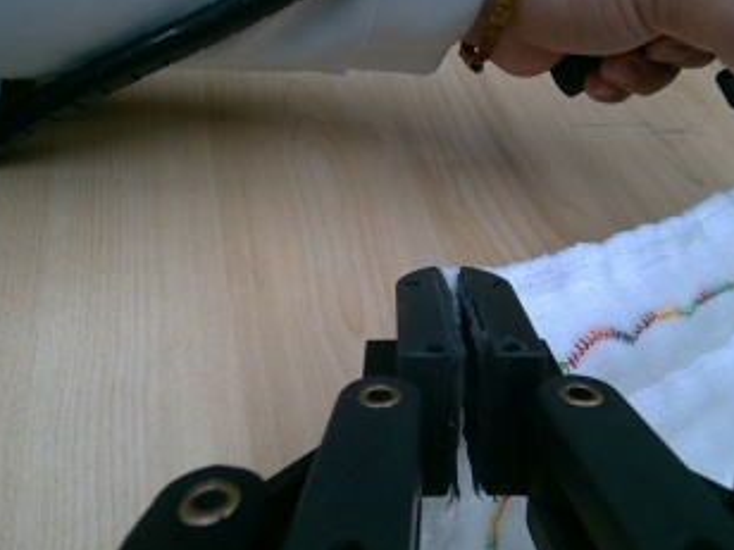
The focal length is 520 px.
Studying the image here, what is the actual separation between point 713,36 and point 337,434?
18.0 centimetres

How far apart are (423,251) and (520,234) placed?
5.1cm

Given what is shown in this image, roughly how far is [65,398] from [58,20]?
12.9 cm

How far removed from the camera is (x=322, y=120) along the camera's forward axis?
262mm

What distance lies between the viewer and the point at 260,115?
25.6 centimetres

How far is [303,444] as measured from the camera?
0.168 metres

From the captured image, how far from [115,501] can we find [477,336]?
0.406 ft

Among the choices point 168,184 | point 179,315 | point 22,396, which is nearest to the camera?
point 22,396

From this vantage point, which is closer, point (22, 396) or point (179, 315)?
point (22, 396)

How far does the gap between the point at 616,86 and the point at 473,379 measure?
18.7 cm

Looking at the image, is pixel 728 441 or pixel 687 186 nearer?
pixel 728 441

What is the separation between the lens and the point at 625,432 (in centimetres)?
6.1

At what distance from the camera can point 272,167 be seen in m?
0.237

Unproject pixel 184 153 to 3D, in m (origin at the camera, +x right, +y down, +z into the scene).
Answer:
(-0.079, -0.053, 0.233)

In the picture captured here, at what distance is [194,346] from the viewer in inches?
7.14

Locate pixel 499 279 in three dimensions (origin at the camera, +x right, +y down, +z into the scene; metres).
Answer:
(0.027, 0.001, 0.103)

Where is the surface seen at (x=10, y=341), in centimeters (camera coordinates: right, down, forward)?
(-11.3, 2.1, 17.3)

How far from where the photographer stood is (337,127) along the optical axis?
0.856ft

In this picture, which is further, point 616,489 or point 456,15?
point 456,15

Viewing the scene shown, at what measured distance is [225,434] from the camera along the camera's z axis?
0.545 feet

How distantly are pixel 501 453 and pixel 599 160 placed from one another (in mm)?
252

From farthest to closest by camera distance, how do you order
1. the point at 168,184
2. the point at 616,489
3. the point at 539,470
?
the point at 168,184 > the point at 539,470 > the point at 616,489

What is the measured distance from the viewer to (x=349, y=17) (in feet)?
0.643
